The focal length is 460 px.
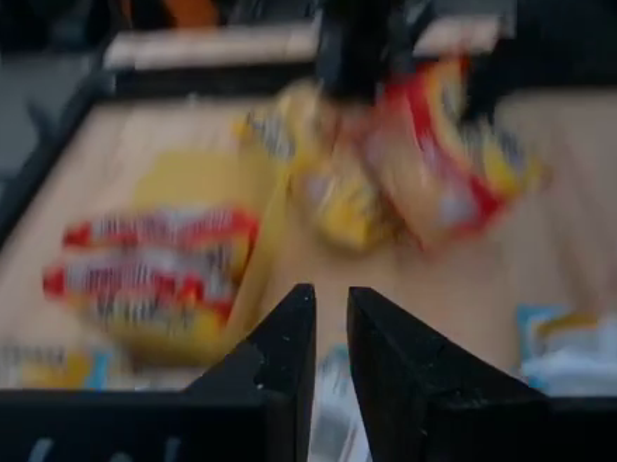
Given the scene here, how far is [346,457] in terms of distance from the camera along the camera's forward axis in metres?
0.255

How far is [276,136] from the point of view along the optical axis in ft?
1.688

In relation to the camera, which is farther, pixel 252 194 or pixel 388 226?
pixel 252 194

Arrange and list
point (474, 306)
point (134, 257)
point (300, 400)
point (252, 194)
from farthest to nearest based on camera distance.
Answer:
point (252, 194) > point (474, 306) > point (134, 257) > point (300, 400)

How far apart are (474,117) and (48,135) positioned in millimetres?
488

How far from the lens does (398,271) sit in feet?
1.276

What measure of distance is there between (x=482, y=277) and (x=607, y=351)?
0.109 m

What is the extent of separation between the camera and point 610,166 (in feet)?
1.493

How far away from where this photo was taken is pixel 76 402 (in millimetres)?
35

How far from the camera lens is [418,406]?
0.210 feet

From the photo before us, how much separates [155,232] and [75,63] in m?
2.673

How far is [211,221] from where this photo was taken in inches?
12.25

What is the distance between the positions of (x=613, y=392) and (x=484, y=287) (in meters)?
0.119

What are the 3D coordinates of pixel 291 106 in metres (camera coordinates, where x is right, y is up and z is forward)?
(-0.020, 0.146, 0.529)

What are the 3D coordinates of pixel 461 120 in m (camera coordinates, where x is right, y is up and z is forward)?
(0.109, 0.079, 0.326)

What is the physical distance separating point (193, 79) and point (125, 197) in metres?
0.209

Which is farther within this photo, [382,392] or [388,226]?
[388,226]

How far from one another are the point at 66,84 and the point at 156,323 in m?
2.514

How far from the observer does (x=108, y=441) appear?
3.5 cm

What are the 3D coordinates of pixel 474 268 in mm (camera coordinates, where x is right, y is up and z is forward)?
(139, -32, 386)

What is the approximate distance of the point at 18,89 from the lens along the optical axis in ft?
7.722

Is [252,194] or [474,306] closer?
[474,306]

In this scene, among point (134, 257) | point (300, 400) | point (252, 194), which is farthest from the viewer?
point (252, 194)
